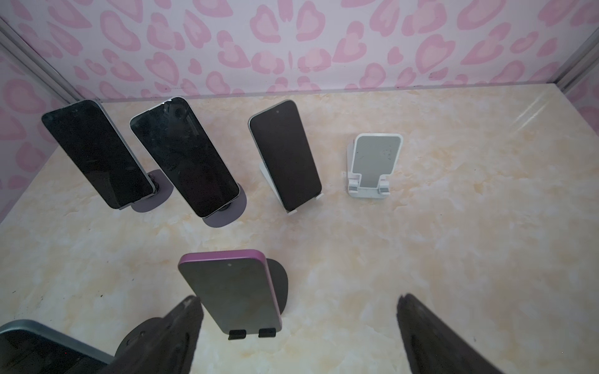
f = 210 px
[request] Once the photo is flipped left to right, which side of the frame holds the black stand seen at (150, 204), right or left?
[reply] Right.
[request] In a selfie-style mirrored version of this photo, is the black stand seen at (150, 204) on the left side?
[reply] No.
